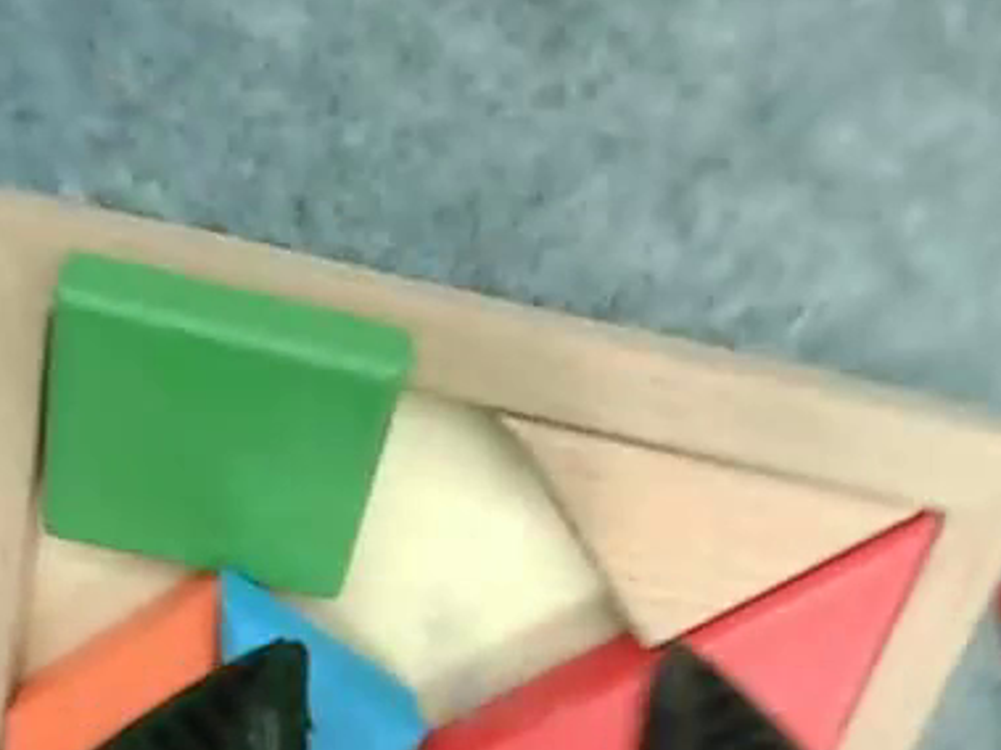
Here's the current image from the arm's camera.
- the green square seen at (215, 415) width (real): 3 centimetres
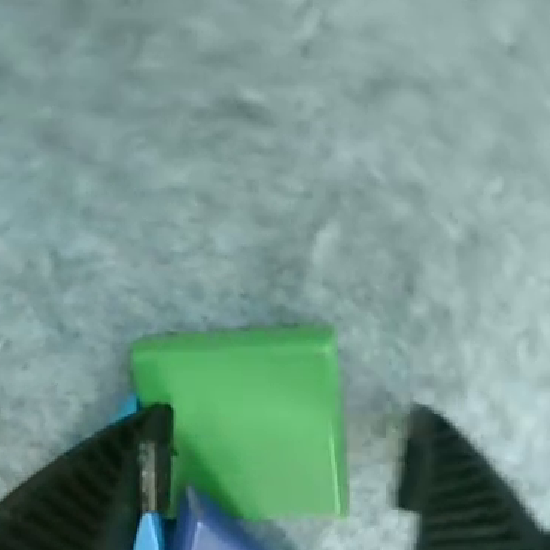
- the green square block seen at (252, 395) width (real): 3 centimetres
